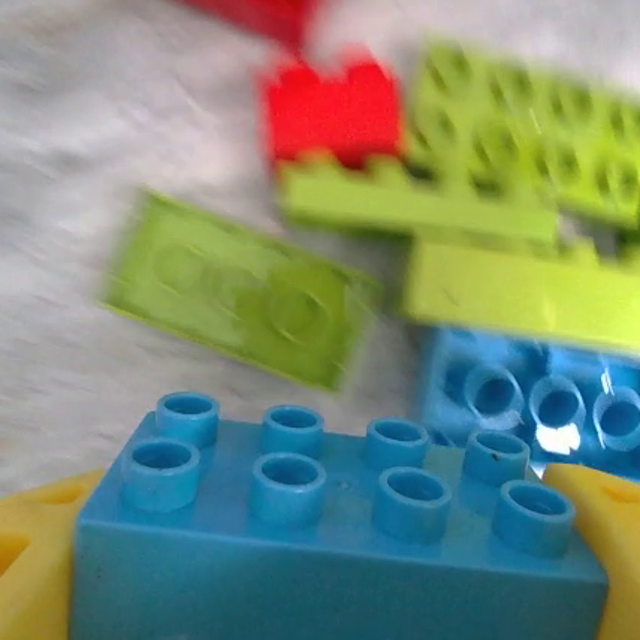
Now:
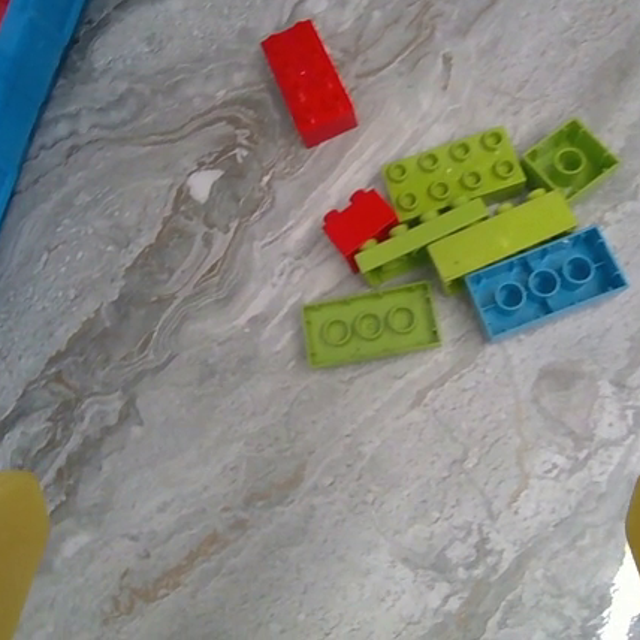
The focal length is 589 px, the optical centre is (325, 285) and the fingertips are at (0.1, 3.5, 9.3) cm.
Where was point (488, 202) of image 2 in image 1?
[561, 220]
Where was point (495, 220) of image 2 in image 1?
[556, 267]
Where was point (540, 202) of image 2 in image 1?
out of view
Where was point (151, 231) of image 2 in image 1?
out of view
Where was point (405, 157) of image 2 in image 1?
[479, 52]
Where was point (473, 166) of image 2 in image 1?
[575, 144]
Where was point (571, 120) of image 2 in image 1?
out of view
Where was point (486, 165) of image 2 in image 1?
[597, 155]
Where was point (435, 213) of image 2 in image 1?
[467, 181]
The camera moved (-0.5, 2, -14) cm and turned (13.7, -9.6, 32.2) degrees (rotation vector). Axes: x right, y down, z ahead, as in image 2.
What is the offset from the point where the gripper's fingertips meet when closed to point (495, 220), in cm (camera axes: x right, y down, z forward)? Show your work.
Match in image 1: (556, 267)
Lens distortion: small
Corrected for the turn = (556, 267) rotated by (-13.7, 9.6, -32.2) degrees = (662, 247)
Disparity in x = 662 - 495 = 167 px
Pixels from centre = 662 - 325 = 337 px
Depth = (focal length * move right - pixels from centre * move ahead) / disparity = (589 * (-0.5) - 337 * (-14)) / 167 = (-294.5 - (-4718)) / 167 = 4423.5 / 167 = 26.5 cm
Right of the camera = (x - centre x) * depth / focal length = (495 - 325) * 26.5 / 589 = 7.6 cm
Down from the camera = (y - centre y) * depth / focal length = (220 - 285) * 26.5 / 589 = -2.9 cm
From the fingertips = (right, down, depth) - fingertips = (7.6, -2.9, 26.5) - (0.1, 3.5, 9.3) = (7.5, -6.4, 17.2) cm
Between the fingers? no
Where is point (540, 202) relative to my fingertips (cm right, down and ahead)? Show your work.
Match in image 1: out of view, so can't triangulate
Estimated depth ≈ 26.1 cm
Right of the camera = (x - centre x) * depth / focal length = (540 - 325) * 26.1 / 589 = 9.5 cm
Down from the camera = (y - centre y) * depth / focal length = (202 - 285) * 26.1 / 589 = -3.7 cm
From the fingertips = (right, down, depth) - fingertips = (9.5, -3.7, 26.1) - (0.1, 3.5, 9.3) = (9.4, -7.2, 16.8) cm
Between the fingers? no
